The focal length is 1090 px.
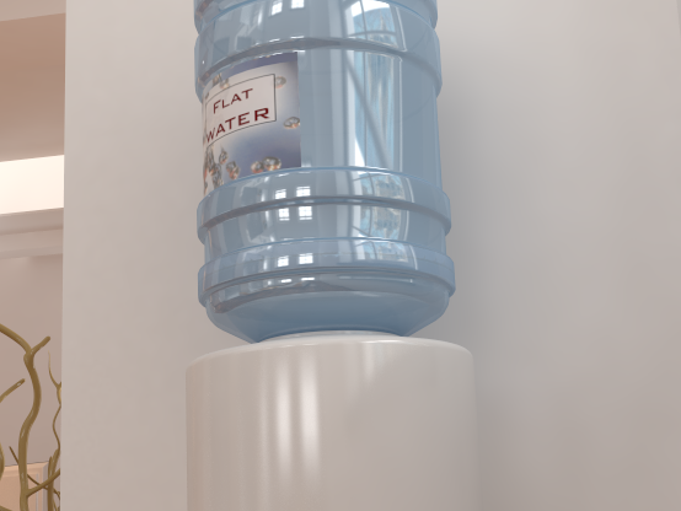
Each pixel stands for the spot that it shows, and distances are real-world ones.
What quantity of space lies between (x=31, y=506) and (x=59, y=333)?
2.52 meters

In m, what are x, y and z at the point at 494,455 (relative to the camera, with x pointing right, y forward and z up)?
(0.25, 1.75, -0.32)

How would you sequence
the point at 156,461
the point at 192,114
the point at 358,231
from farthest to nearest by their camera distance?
the point at 192,114 → the point at 156,461 → the point at 358,231

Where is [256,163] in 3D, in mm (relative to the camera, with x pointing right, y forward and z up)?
(-113, 1498, 124)

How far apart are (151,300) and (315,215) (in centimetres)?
59

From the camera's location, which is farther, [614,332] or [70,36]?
[70,36]

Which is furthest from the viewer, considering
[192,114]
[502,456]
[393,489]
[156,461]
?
[192,114]

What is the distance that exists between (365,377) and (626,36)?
0.86 metres

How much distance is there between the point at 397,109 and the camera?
153 centimetres

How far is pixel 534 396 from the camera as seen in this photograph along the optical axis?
176 centimetres

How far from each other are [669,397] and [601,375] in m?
0.11

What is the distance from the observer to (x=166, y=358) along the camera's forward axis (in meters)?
1.92

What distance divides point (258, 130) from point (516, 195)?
1.75 feet

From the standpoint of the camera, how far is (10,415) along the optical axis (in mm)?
8950

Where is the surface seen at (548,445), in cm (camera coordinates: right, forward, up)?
(34, 173, -31)

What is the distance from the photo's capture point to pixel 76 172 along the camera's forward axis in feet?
6.69

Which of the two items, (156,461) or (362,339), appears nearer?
(362,339)

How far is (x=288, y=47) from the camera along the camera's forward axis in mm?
1515

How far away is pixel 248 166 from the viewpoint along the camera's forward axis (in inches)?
59.2

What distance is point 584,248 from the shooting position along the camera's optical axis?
5.89 ft

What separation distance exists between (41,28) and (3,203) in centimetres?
453

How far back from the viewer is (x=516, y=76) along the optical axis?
1.89 metres

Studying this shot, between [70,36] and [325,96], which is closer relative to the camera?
[325,96]
